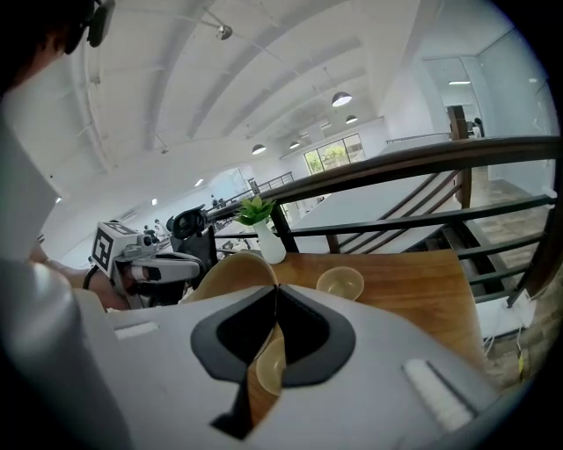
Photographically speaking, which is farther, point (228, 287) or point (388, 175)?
point (388, 175)

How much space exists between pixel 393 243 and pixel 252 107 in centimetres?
515.1

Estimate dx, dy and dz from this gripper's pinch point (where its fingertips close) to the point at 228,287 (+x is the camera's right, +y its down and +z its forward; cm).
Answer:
(-5.5, 3.0, 4.3)

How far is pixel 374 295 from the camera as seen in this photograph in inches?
10.49

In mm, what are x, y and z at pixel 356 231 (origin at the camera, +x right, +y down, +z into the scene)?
(304, 42, 471)

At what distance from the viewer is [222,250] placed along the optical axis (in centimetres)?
136.0

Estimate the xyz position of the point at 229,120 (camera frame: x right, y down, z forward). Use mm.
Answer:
(-1672, -3432, 3798)

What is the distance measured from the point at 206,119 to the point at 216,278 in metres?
4.935

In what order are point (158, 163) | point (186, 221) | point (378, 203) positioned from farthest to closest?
point (158, 163)
point (378, 203)
point (186, 221)

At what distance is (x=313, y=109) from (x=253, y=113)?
2.534m

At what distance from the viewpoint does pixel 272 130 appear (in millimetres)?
5309

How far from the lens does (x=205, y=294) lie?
14.4cm

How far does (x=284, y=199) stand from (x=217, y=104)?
4.282 metres

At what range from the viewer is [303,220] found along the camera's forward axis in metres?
2.423

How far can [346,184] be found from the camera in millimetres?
404

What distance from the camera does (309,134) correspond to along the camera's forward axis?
558.9 cm

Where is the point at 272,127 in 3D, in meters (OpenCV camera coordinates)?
(-0.249, -4.061, 5.137)

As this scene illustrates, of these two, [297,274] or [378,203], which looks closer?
[297,274]

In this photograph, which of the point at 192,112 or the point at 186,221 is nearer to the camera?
the point at 186,221

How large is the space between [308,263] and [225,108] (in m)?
4.756

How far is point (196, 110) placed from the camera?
268.6 centimetres

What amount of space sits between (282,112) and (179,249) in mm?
5734

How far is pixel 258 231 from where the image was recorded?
0.541 meters

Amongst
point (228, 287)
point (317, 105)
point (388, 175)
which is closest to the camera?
point (228, 287)

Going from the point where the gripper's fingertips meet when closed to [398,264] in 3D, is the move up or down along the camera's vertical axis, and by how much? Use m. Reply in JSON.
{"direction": "down", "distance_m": 0.076}

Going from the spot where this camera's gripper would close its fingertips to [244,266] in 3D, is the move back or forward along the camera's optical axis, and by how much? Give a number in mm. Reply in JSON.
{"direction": "forward", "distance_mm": 39}

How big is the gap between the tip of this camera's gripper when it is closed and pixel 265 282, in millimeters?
33
